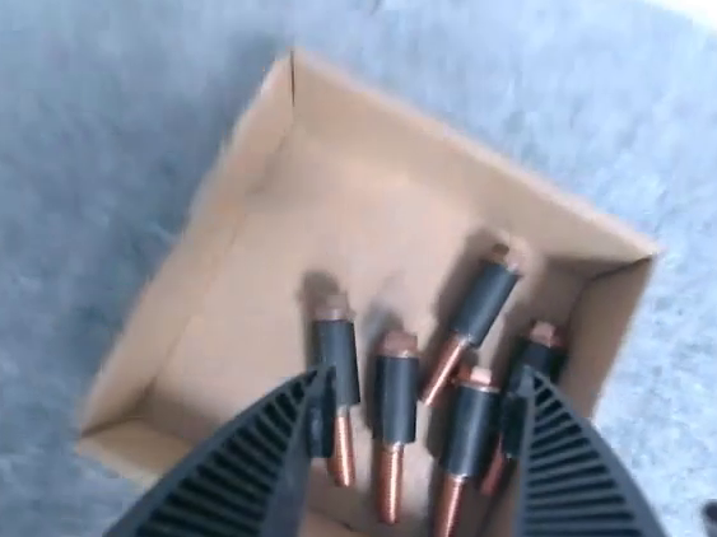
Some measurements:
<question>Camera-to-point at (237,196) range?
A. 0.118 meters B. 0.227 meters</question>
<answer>B. 0.227 meters</answer>
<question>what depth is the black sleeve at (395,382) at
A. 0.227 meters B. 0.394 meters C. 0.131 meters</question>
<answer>A. 0.227 meters</answer>
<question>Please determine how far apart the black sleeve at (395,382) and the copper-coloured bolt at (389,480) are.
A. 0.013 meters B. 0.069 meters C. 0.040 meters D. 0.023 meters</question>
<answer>C. 0.040 meters</answer>
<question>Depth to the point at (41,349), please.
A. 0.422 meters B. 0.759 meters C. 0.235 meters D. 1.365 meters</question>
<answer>C. 0.235 meters</answer>
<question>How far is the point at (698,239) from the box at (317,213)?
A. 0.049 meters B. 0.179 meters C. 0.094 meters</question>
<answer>B. 0.179 meters</answer>
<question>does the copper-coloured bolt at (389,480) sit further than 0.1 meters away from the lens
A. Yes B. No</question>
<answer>A. Yes</answer>
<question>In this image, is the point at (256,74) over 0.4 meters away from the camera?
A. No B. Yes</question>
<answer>A. No</answer>
